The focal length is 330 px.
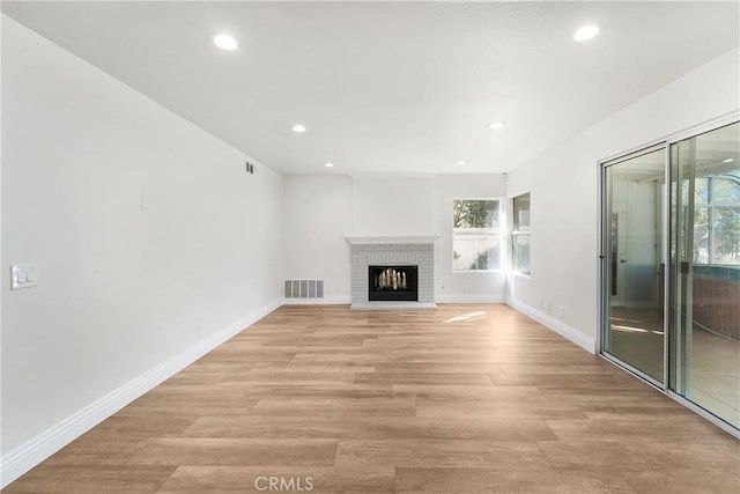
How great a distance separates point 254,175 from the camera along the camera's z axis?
4.80 m

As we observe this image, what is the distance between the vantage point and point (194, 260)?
3281 mm

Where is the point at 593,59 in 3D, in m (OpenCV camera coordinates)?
(1.42, -1.19, 2.09)

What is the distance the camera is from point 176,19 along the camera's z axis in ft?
5.61

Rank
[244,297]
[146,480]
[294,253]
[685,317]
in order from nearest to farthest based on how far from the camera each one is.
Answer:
[146,480] → [685,317] → [244,297] → [294,253]

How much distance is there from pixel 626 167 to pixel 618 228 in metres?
0.58

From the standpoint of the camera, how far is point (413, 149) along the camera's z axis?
4293 millimetres

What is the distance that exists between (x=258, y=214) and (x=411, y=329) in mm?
2777

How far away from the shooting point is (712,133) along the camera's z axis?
2242 millimetres

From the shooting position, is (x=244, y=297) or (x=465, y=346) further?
(x=244, y=297)

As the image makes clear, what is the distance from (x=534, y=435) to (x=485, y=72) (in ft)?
7.81

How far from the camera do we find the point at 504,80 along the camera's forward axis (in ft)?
7.77

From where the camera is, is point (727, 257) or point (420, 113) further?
point (420, 113)

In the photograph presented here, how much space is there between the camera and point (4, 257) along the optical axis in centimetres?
167

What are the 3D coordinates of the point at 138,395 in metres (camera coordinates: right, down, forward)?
(-1.78, 1.14, 2.53)

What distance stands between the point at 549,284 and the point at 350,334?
8.86ft

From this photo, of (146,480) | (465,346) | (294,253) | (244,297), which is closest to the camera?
(146,480)

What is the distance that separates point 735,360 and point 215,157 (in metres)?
4.73

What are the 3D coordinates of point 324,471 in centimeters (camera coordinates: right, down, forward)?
(-24, 118, 174)

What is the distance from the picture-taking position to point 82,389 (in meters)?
2.08

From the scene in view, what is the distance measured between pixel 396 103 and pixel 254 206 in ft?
9.34

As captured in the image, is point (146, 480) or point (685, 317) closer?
point (146, 480)

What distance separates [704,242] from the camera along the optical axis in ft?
7.52
